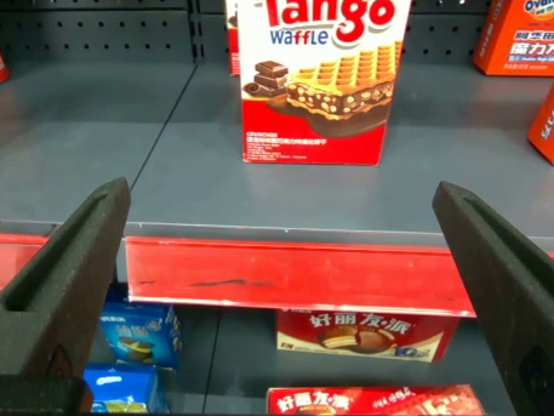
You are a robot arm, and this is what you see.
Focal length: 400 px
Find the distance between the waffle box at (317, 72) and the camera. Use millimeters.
247 millimeters, roughly.
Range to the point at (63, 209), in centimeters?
Looks like 24.7 centimeters.
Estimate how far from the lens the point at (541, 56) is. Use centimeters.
Looks like 40.7 centimeters.
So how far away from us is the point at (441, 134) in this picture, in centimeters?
Its depth is about 32.5 centimeters.
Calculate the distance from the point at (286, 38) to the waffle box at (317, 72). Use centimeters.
Straight line: 2.8 centimeters.
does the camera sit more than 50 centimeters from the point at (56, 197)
No.
